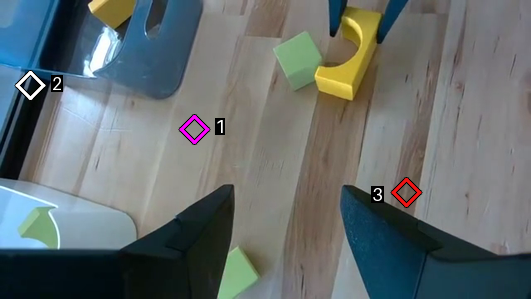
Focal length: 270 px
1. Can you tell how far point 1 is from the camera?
around 10.1 inches
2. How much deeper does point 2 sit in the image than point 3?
around 4.2 inches
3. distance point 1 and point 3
around 7.5 inches
